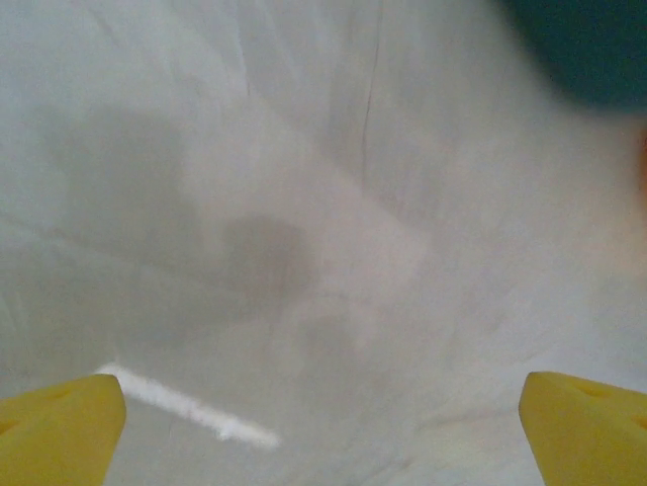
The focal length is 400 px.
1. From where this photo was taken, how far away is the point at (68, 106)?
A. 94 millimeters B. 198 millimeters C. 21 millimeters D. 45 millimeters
A
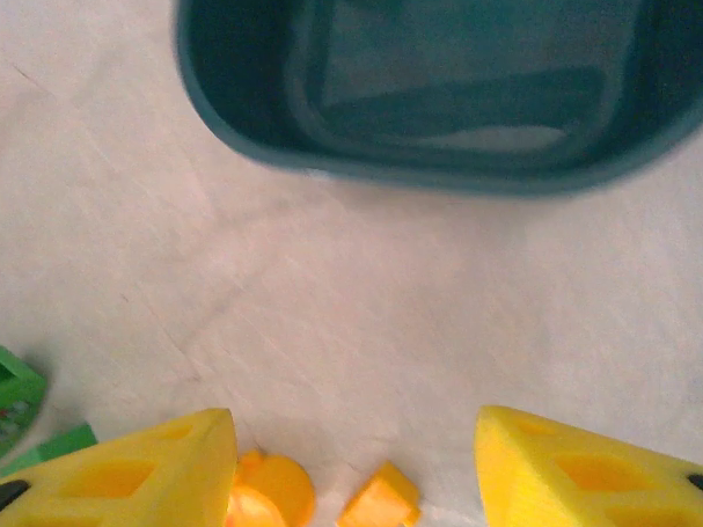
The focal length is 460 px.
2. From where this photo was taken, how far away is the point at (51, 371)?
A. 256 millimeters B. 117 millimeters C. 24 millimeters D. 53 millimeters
A
